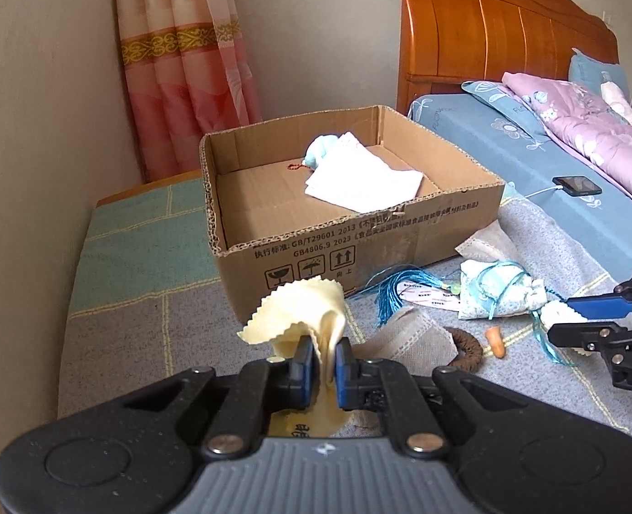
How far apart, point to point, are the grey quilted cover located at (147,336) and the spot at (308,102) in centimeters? Approximately 116.8cm.
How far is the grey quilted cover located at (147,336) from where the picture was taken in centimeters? It's about 25.4cm away.
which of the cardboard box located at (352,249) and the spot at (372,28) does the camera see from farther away the spot at (372,28)
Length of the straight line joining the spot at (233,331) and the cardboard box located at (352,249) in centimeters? Looks like 11.1cm.
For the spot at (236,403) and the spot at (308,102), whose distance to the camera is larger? The spot at (308,102) is further away.
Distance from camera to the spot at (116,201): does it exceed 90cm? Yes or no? No.
